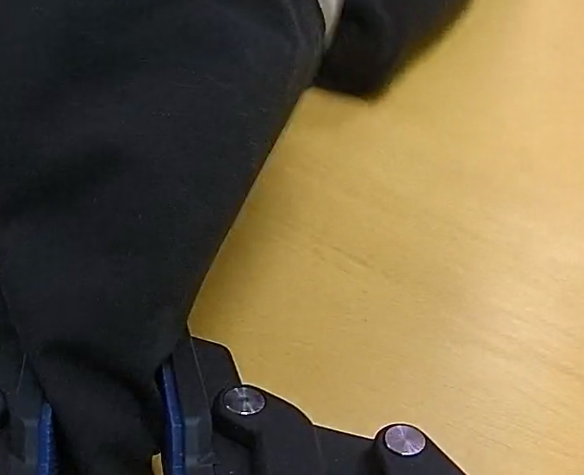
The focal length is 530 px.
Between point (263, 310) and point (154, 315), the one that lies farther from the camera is point (263, 310).
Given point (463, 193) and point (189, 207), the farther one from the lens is point (463, 193).
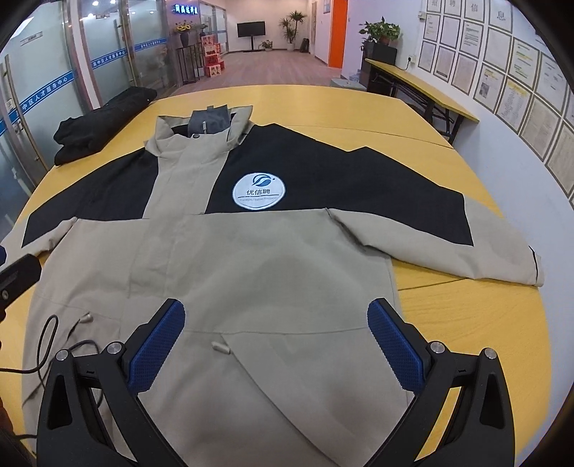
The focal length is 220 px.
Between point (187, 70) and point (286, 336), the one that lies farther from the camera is point (187, 70).
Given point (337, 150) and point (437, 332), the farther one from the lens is point (337, 150).
